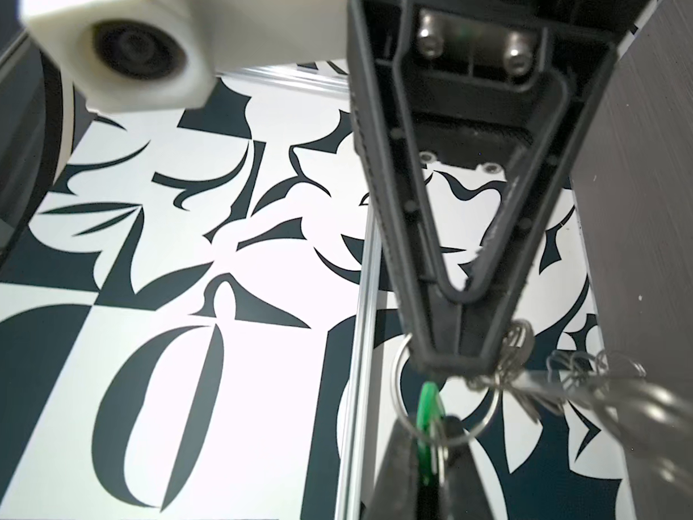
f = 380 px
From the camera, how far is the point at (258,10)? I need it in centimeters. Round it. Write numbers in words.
eleven centimetres
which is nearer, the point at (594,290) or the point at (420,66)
the point at (420,66)
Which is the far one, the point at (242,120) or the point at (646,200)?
the point at (242,120)
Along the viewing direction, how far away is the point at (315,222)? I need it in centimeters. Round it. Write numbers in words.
seventy-two centimetres
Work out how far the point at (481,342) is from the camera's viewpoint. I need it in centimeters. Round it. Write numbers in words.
eight centimetres
